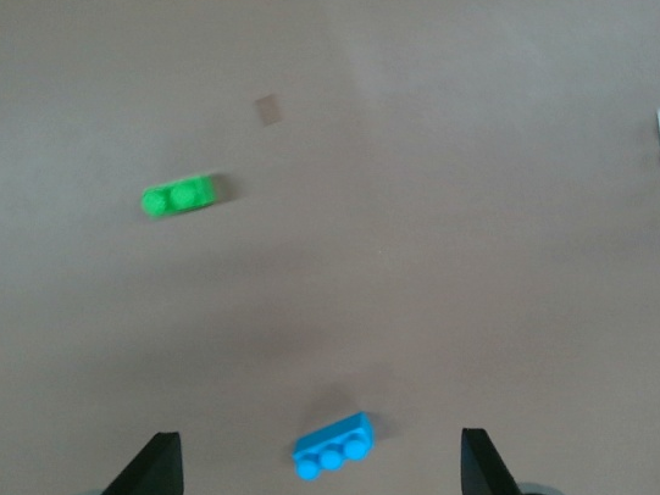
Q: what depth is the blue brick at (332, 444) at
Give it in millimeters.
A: 561 mm
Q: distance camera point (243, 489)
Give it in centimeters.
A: 62.7 cm
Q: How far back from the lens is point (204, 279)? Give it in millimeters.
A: 573 mm
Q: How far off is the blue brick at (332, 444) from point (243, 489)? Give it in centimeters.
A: 16.1 cm
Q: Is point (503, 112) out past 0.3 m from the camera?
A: yes
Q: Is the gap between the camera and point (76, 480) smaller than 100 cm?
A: yes
